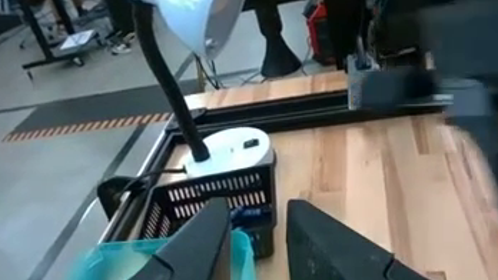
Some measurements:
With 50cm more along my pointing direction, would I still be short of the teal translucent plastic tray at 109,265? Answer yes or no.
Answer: No.
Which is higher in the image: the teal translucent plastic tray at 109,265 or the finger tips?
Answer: The finger tips.
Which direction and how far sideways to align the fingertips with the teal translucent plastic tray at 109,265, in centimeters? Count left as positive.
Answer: 12.7
